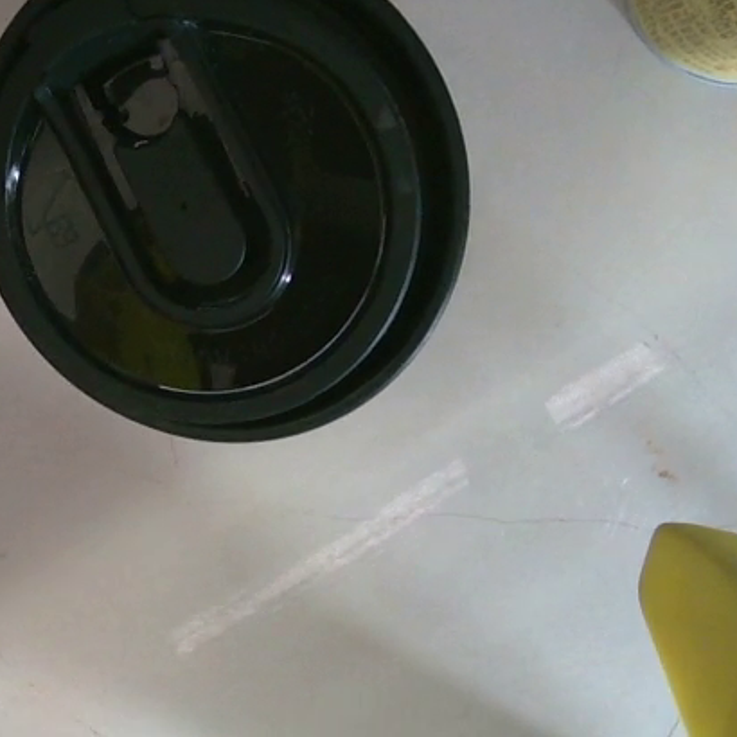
Question: Does the black lid at [218, 180] lie left or right of the jaws? Tell me briefly.
Answer: Left, I think.

Question: For pointing straight at the black lid at [218, 180], is the needed shift up or down in the camera frame? Tell me briefly.
Answer: Nudge it up.

Question: How far forward, along the gripper's axis, is the black lid at [218, 180] from the tips of the jaws? Tell me briefly.
Answer: That'd be 0.040 m.

